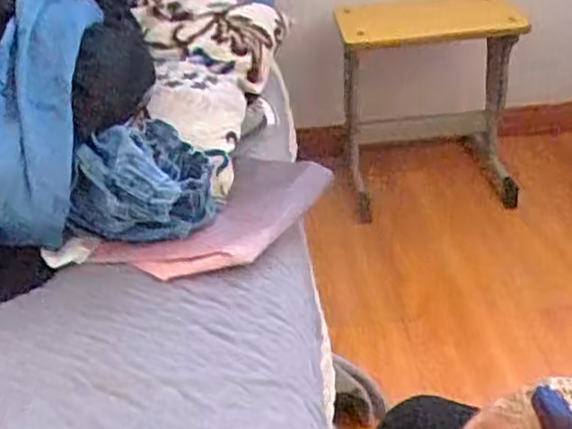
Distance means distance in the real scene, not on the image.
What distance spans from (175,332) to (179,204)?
137mm

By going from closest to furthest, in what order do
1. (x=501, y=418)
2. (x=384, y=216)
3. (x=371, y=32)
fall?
(x=501, y=418) → (x=371, y=32) → (x=384, y=216)

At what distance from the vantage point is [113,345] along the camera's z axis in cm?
58.4

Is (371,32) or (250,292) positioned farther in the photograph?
(371,32)

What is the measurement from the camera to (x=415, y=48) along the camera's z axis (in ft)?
4.728

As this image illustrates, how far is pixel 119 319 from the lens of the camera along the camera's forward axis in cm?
61.7

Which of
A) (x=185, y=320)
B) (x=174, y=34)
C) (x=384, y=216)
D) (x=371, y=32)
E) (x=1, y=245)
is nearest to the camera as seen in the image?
(x=185, y=320)

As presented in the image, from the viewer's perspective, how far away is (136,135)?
684 millimetres

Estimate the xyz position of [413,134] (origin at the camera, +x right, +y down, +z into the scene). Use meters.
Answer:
(0.287, -0.182, 1.555)

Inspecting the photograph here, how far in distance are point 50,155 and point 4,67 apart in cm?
10.2

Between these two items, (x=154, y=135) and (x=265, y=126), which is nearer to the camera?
(x=154, y=135)

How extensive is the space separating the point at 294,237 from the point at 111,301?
22.5cm

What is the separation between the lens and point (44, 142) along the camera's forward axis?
0.631 meters

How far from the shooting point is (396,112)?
5.721 ft

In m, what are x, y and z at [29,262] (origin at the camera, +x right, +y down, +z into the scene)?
(-0.258, 0.048, 0.680)

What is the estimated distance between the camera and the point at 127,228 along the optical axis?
65.8cm

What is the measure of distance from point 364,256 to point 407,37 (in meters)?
0.445

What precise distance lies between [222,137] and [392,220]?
73.2 centimetres

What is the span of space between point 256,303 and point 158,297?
0.304 feet

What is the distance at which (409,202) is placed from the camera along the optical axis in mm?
1477

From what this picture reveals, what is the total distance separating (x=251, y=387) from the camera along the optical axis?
0.544m

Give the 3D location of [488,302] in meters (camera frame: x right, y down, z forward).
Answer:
(0.374, 0.162, 1.296)

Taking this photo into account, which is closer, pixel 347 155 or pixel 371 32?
pixel 371 32
